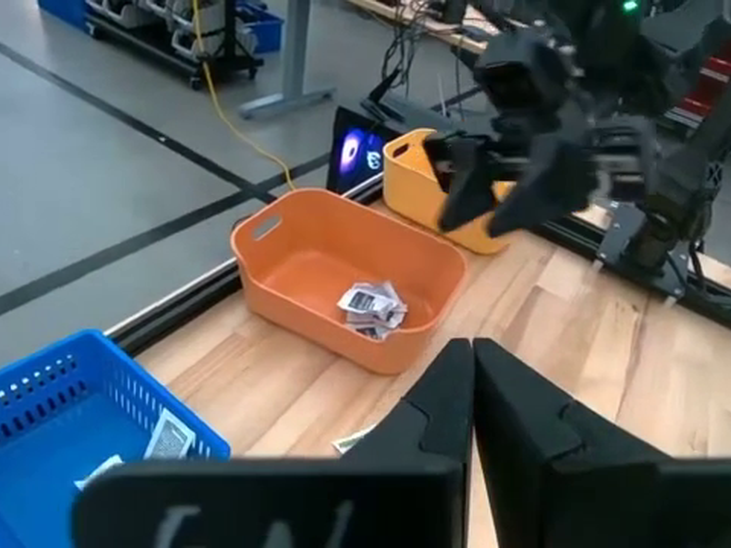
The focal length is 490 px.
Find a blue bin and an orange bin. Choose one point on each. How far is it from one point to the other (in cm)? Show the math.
Blue bin: pixel (61, 411), depth ≈ 35.3 cm
Orange bin: pixel (319, 244), depth ≈ 55.3 cm
Gap across the image ≈ 19.7 cm
Depth gap = 55.3 − 35.3 = 20.0 cm
Total distance = √(gap across the image² + depth gap²) = √(19.7² + 20.0²) = 28.1 cm
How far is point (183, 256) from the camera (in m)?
1.714
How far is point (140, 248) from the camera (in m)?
1.688
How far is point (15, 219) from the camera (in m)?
1.645
